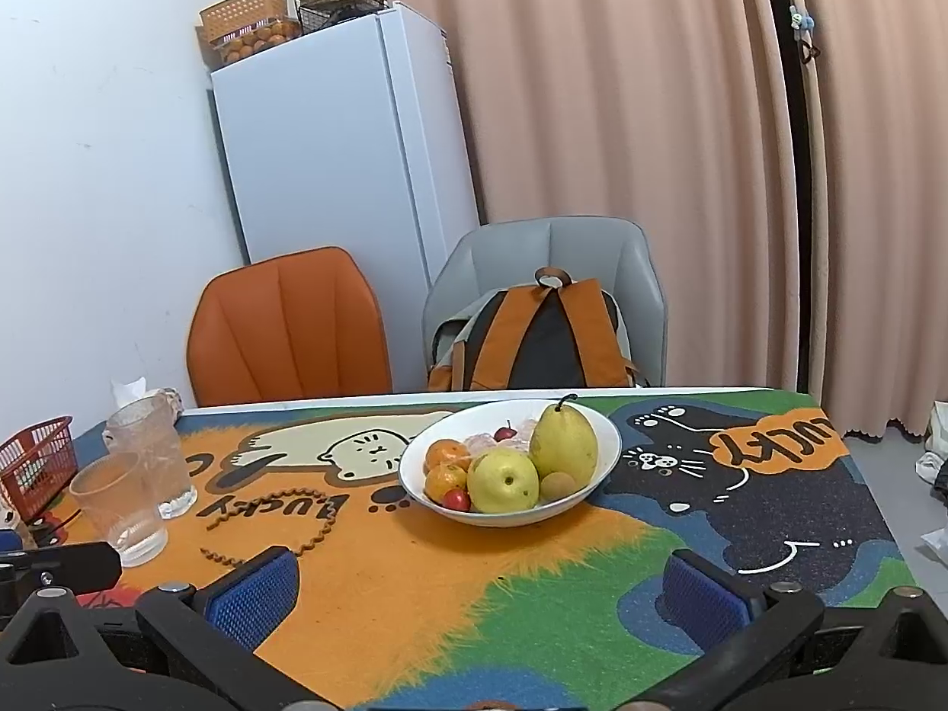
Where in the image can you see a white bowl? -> (606,437)
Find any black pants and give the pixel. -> Not visible
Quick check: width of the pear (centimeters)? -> 5.9 cm
